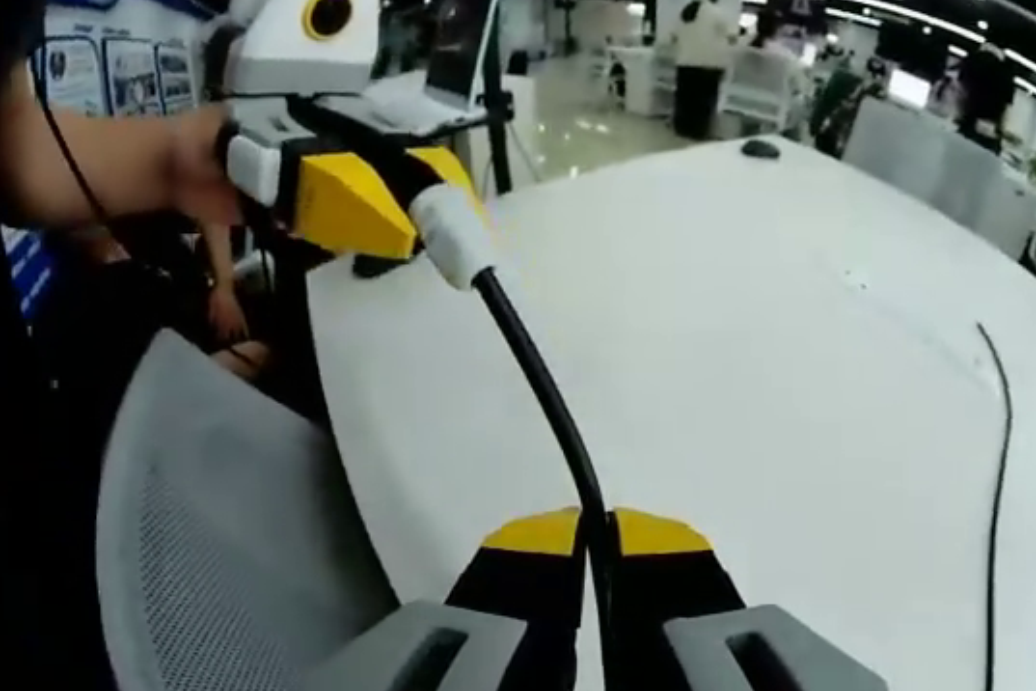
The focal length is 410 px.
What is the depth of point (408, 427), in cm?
30.9
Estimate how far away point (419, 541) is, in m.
0.234
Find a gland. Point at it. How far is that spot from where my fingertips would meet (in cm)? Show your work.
Where the fingertips would meet: at (592, 498), depth ≈ 12.5 cm
Gland: at (450, 236), depth ≈ 10.7 cm
Ahead = object depth − fingertip depth = 10.7 − 12.5 = -1.8 cm
Right of the fingertips ≈ -4.0 cm
Down from the fingertips ≈ -8.2 cm
Total distance = √(ahead² + right² + down²) = √((-1.8)² + (-4.0)² + (-8.2)²) = 9.3 cm
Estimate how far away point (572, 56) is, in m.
4.790
